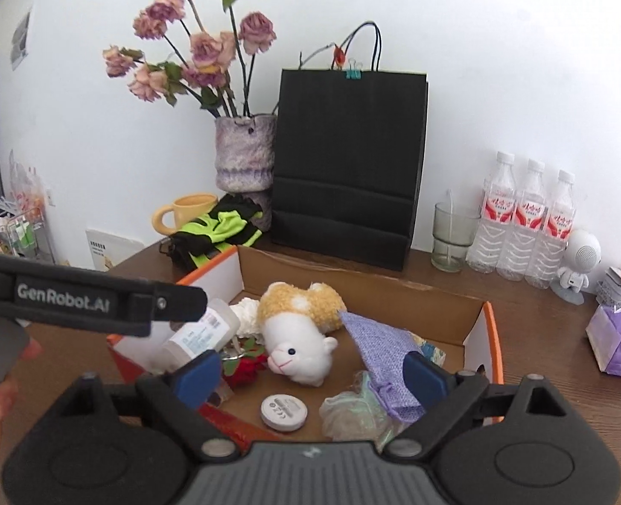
[INFO] the surface at column 84, row 69 depth from viewpoint: 79.9 centimetres
[INFO] range the surface at column 498, row 399 to the surface at column 84, row 69: 135.8 centimetres
[INFO] range to the surface at column 359, row 481: 4.4 centimetres
[INFO] sensor-to-surface at column 269, row 159 distance: 58.4 centimetres
[INFO] deeper of the surface at column 498, row 399 and the surface at column 494, row 357: the surface at column 494, row 357
[INFO] the surface at column 234, row 244 depth value: 53.2 centimetres
